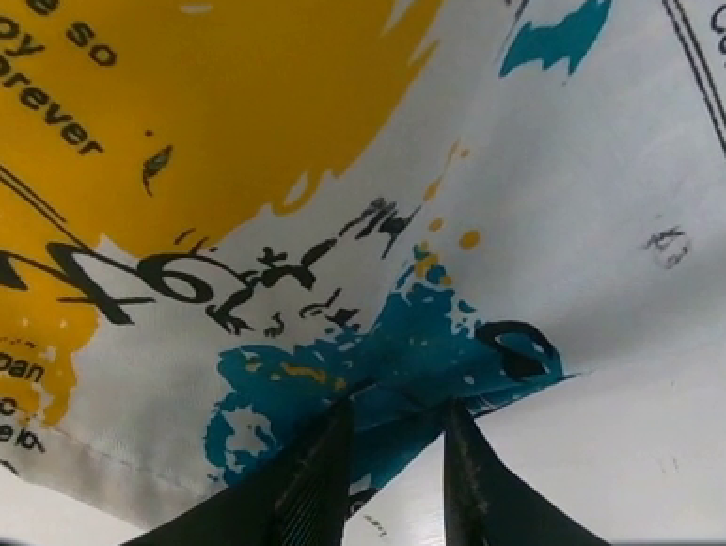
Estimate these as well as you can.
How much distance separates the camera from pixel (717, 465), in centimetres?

18.1 centimetres

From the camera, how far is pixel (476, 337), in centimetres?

13.4 centimetres

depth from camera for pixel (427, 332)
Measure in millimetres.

131 millimetres

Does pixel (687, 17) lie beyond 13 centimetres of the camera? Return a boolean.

False

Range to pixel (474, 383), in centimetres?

14.1 centimetres

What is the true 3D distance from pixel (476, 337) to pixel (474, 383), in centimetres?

1.2 centimetres

